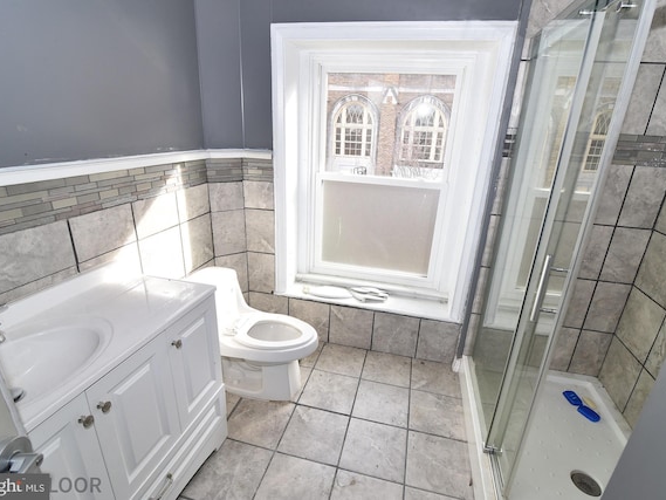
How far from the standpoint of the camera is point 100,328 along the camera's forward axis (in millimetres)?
1129

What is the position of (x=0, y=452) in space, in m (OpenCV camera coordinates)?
(-0.45, 0.27, 0.47)

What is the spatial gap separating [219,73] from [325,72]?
614mm

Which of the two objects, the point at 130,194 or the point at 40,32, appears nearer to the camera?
the point at 40,32

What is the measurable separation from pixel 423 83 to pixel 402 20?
0.40m

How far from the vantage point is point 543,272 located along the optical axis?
3.53ft

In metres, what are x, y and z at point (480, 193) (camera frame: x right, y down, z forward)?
(0.78, -0.30, 1.78)

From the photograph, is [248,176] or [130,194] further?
[248,176]

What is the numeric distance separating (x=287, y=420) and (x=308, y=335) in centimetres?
44

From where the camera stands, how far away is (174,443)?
1300mm

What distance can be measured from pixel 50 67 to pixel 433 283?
213 centimetres

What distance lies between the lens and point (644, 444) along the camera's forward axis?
18.6 inches

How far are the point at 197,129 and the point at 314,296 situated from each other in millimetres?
1214

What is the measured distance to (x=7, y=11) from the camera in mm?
990

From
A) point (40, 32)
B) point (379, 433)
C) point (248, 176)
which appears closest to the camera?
point (40, 32)

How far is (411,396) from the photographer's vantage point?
76.7 inches

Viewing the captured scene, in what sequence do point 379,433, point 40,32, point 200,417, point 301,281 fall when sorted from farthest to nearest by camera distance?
point 301,281
point 379,433
point 200,417
point 40,32

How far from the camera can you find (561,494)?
1.40 m

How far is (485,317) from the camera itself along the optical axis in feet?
6.26

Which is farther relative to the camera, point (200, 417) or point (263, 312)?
point (263, 312)

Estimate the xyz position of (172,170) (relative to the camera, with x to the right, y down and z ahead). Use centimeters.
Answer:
(-78, -39, 169)

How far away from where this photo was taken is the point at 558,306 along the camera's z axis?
0.97m

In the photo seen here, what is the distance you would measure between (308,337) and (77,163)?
1.23 m
